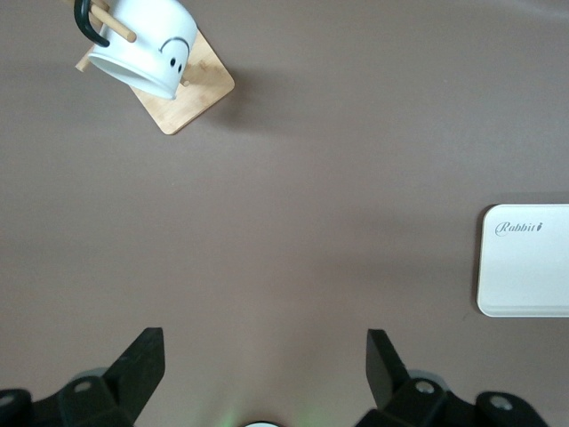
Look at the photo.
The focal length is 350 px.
Q: sideways + vertical offset from gripper axis to the cup @ (143, 53)
A: left: 13.5cm / up: 21.1cm
Q: How far ahead of the fingertips, along the approach axis, is the cup @ (143, 53)?
A: 20.0cm
